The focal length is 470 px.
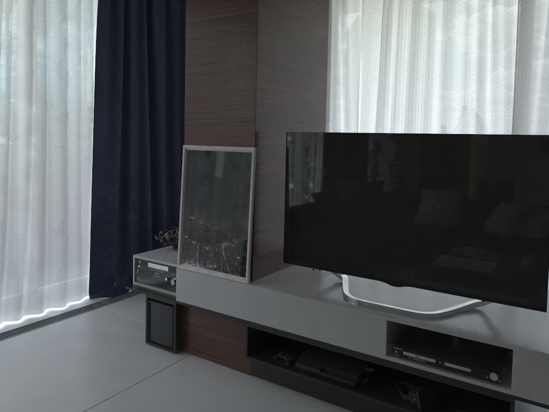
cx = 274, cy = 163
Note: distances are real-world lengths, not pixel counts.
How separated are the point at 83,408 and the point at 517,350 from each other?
1.87 meters

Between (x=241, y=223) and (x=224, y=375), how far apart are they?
0.81 m

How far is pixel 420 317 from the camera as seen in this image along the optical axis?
202 centimetres

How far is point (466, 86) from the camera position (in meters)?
3.27

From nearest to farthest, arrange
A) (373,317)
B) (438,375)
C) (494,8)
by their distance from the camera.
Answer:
1. (438,375)
2. (373,317)
3. (494,8)

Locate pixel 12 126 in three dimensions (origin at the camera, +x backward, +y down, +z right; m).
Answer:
(-3.10, -0.24, -1.72)

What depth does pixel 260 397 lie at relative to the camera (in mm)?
2296

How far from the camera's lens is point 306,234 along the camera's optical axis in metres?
2.46

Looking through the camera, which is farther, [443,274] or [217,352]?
[217,352]

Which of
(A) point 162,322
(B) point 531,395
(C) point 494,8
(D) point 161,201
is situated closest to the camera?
(B) point 531,395

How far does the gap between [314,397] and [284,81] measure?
64.3 inches

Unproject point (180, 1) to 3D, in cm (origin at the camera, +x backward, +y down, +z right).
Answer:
(-428, -146, -85)

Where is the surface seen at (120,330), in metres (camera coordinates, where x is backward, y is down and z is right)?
(-3.04, 1.07, -0.99)

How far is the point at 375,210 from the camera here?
2255 millimetres

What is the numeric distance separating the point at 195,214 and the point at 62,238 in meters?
1.32

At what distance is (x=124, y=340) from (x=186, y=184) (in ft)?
3.52

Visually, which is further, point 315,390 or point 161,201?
point 161,201

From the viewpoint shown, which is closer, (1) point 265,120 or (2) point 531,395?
(2) point 531,395

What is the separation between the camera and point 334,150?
93.0 inches

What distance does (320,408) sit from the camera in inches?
87.1

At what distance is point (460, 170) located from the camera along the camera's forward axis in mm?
2037

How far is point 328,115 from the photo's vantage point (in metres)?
3.90

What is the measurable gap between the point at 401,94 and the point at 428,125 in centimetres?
32
